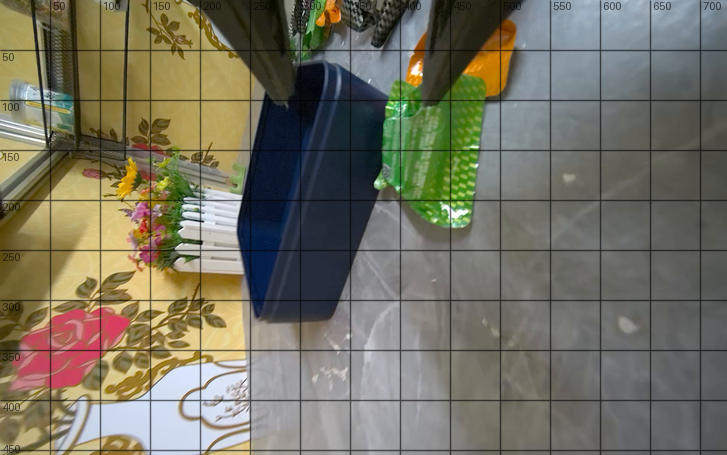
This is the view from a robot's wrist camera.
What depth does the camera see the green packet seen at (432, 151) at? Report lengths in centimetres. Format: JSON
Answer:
{"result_cm": 12.4}
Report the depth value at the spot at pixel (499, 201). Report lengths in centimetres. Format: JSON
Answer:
{"result_cm": 11.7}
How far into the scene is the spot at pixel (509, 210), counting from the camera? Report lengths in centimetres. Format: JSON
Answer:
{"result_cm": 11.3}
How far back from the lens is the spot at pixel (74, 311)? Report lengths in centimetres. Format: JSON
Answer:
{"result_cm": 41.0}
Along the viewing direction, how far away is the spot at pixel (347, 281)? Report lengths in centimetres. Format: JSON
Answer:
{"result_cm": 21.1}
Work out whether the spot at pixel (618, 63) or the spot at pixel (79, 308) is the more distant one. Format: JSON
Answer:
{"result": "spot at pixel (79, 308)"}
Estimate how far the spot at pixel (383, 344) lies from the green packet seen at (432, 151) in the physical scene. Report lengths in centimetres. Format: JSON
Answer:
{"result_cm": 11.6}
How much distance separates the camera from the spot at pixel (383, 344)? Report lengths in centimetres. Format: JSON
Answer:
{"result_cm": 16.7}
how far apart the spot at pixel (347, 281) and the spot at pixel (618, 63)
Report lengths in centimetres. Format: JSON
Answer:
{"result_cm": 18.5}
